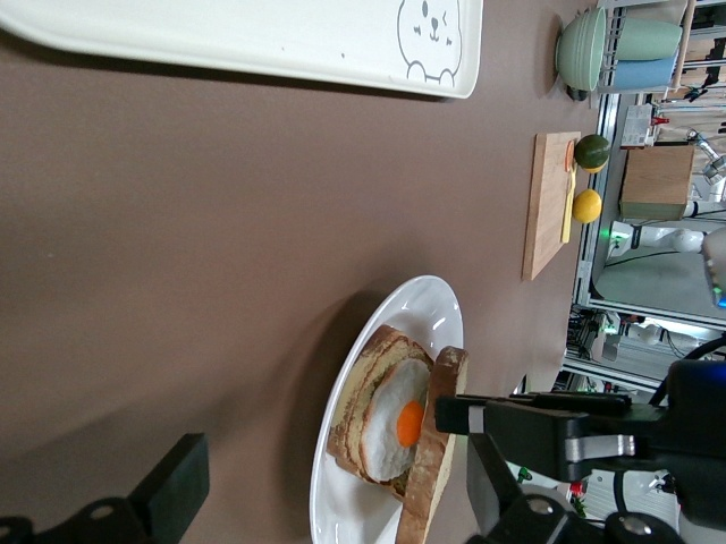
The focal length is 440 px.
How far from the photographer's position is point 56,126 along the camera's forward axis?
0.450ft

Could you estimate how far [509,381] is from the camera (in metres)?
0.803

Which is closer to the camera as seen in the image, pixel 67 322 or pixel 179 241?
pixel 67 322

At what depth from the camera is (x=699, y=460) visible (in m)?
0.207

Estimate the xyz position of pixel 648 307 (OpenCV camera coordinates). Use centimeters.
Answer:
(125.0, 13.7, 193.3)

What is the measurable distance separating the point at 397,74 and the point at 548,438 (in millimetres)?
247

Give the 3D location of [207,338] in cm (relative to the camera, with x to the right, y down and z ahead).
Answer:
(-7.3, 2.8, 20.1)

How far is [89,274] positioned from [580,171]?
3.544 ft

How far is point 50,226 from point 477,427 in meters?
0.246

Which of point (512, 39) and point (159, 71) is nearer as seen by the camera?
point (159, 71)

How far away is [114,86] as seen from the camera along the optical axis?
149 mm

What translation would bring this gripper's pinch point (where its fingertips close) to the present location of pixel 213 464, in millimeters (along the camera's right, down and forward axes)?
(-66, 31, 53)

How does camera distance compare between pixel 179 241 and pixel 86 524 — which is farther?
pixel 179 241

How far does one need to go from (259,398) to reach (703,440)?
221 mm

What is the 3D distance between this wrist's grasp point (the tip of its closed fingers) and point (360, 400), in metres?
0.125

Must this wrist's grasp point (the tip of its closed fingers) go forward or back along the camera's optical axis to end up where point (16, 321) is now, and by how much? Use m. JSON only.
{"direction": "back", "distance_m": 0.028}

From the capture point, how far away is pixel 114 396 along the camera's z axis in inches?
6.58

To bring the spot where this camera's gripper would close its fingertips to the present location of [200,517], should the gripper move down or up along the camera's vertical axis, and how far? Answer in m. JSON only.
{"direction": "down", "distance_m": 0.056}

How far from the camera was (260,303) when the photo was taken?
0.743 ft

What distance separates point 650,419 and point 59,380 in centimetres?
26.4

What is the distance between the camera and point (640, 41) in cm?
88.5

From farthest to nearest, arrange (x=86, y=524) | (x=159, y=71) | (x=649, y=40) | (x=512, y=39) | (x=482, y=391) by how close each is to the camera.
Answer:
1. (x=649, y=40)
2. (x=482, y=391)
3. (x=512, y=39)
4. (x=159, y=71)
5. (x=86, y=524)

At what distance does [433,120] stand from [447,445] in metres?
0.254

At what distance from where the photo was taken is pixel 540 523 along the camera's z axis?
9.7 centimetres

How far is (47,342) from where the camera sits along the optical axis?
0.145 m

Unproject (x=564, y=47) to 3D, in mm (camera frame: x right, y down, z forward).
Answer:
(306, -356, 674)

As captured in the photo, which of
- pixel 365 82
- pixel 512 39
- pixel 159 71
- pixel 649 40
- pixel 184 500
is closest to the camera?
pixel 184 500
